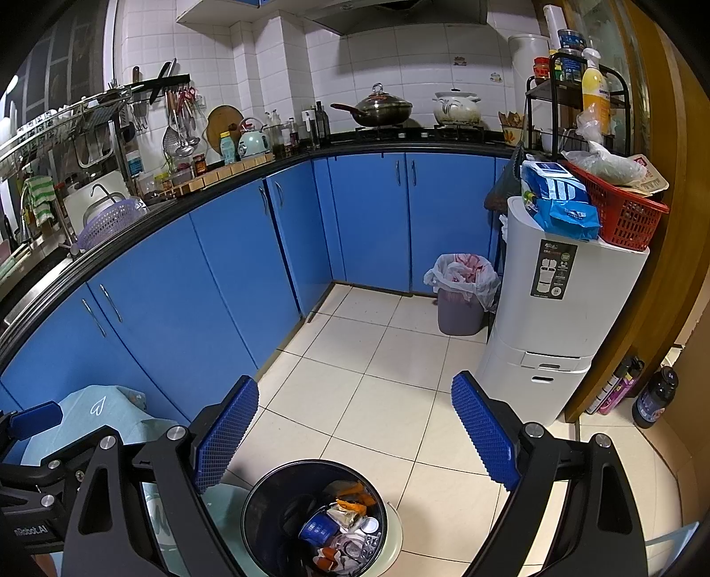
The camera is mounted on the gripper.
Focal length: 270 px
When the bin located at 315,519 and the point at 267,220 are compared by distance to the camera, the closer is the bin located at 315,519.
The estimated distance from the bin located at 315,519 to the point at 451,219 is 114.8 cm.
Between the point at 272,303 and the point at 270,156, the one closer to the camera is the point at 270,156.
The camera's distance to the point at 332,201 is greater than its distance to the point at 451,219 by 17.7 cm.
By my estimate, the point at 518,124 is 90.2 cm from the camera.
The 3D distance between the point at 270,156 and the point at 332,201 comes to 40.6 cm.
